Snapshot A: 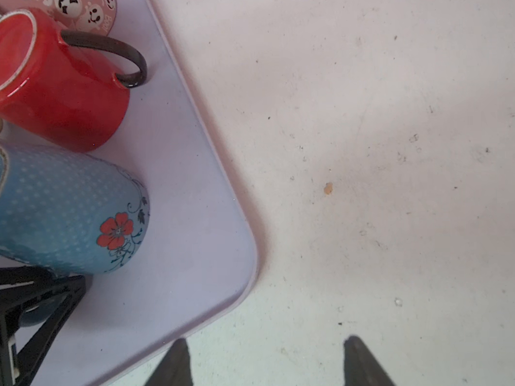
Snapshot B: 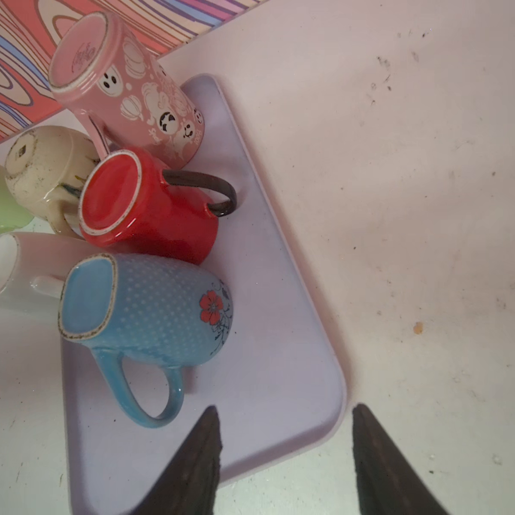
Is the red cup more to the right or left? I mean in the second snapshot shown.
Left.
